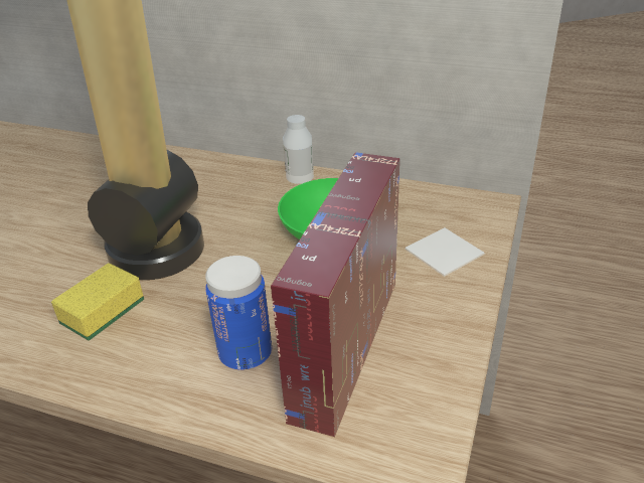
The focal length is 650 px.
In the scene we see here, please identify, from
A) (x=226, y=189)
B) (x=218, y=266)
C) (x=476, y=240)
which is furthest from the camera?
(x=226, y=189)

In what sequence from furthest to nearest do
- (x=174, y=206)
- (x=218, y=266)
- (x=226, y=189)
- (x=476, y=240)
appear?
(x=226, y=189), (x=476, y=240), (x=174, y=206), (x=218, y=266)

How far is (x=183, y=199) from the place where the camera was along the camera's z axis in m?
0.918

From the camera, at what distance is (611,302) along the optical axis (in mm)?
2070

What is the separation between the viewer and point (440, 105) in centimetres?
127.1

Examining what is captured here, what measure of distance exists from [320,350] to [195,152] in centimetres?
70.7

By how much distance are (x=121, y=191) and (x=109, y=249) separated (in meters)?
0.121

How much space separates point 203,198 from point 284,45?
41.0 cm

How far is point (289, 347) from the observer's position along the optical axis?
2.079 ft

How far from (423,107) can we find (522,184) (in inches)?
10.11

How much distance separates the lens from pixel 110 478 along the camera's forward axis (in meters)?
1.621

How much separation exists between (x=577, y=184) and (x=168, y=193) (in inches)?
85.24

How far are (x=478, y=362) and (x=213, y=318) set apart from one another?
31.7cm

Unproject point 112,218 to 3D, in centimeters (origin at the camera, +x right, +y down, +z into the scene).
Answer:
(-28.6, -3.1, 88.0)

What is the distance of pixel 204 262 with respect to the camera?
951 millimetres

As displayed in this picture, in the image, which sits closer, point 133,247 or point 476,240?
point 133,247

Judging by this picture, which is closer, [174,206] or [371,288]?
[371,288]

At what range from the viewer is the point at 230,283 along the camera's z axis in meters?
0.707

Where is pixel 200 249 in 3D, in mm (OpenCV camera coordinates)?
(-180, 11, 957)

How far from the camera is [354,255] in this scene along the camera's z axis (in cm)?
64.1

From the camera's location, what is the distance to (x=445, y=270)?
0.910m

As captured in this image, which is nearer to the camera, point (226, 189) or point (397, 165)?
point (397, 165)

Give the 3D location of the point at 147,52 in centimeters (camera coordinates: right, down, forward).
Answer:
(-21.3, -23.0, 78.8)
